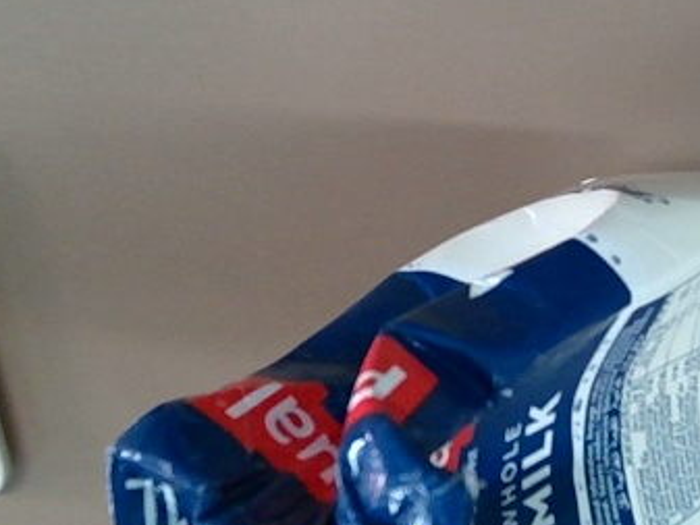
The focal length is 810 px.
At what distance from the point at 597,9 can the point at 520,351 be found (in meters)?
0.211

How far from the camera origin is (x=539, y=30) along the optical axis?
30.4 centimetres

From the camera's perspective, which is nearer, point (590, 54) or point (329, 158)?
point (590, 54)

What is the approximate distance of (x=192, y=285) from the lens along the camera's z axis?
15.74 inches

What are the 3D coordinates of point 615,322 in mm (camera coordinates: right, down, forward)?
(50, 11, 145)

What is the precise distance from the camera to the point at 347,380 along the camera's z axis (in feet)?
0.428

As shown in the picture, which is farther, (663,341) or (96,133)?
(96,133)

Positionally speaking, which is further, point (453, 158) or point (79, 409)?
point (79, 409)

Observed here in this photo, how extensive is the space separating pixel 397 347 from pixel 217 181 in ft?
0.867

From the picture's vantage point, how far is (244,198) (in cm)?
37.2

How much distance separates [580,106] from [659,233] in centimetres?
15.0

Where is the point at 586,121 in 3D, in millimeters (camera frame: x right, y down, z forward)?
(94, -56, 311)

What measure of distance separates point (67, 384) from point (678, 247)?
36.6 centimetres

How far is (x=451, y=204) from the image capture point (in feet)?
1.123

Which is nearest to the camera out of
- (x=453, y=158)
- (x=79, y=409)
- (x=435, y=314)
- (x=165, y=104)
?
(x=435, y=314)

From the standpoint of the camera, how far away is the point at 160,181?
1.253ft

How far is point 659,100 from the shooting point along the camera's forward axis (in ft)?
0.982

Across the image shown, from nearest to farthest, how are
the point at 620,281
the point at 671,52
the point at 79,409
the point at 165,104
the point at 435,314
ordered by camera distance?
the point at 435,314 → the point at 620,281 → the point at 671,52 → the point at 165,104 → the point at 79,409

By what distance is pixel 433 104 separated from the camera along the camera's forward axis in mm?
328

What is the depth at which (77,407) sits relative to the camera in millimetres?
455

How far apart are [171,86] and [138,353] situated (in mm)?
143

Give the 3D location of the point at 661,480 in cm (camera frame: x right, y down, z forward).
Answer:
(6.6, 4.6, 16.4)

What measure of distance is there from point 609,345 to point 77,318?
1.120 feet
